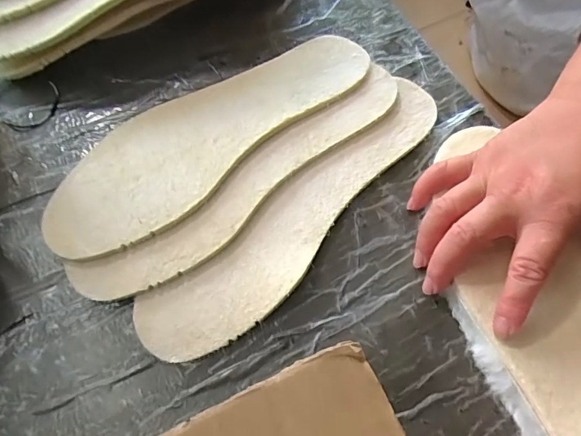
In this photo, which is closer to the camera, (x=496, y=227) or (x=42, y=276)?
(x=496, y=227)

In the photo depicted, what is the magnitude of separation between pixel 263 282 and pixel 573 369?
0.642ft

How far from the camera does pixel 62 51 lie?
31.7 centimetres

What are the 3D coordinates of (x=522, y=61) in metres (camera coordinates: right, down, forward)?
(0.611, -0.411, 1.111)

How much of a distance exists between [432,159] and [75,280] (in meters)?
0.270

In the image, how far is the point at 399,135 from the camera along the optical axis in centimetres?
32.8

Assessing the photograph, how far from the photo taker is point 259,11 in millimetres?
385

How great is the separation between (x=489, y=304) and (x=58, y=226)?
11.36 inches

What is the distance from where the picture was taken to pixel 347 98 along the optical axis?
33.5 cm

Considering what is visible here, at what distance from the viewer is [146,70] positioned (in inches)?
13.88

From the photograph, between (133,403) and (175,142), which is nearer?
(133,403)

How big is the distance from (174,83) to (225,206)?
12.7 cm

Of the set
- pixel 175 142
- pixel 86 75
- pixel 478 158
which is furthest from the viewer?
pixel 86 75

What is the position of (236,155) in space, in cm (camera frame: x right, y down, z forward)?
(-3.9, -4.5, 30.6)

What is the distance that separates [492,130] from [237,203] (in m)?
0.196

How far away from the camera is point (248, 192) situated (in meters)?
0.302

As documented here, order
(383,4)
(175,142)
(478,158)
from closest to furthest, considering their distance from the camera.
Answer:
1. (478,158)
2. (175,142)
3. (383,4)

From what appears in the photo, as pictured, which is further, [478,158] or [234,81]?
[234,81]

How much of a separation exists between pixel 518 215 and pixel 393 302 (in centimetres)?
9.6

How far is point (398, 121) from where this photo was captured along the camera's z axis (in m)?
0.333

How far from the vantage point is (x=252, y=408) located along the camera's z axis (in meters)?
0.139

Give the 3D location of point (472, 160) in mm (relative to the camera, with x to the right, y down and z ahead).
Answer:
(123, -39, 285)

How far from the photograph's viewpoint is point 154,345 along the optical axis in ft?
0.877
